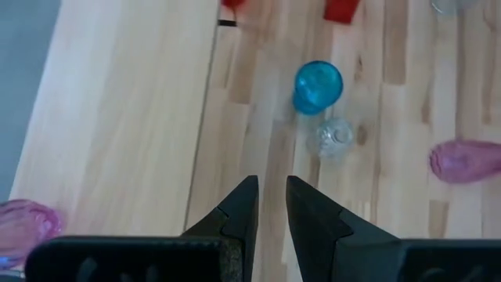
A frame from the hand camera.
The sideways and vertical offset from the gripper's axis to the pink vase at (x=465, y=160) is 13 inches right and 4 inches down.
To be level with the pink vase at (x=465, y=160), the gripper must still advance 10 inches.
